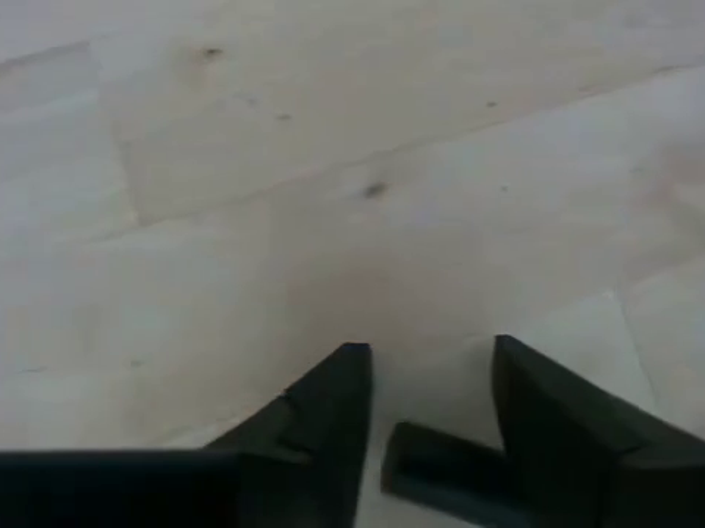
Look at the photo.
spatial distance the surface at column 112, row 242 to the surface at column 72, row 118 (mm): 29
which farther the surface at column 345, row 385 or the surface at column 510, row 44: surface at column 510, row 44
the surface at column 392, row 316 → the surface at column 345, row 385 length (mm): 29
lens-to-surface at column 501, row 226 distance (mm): 106
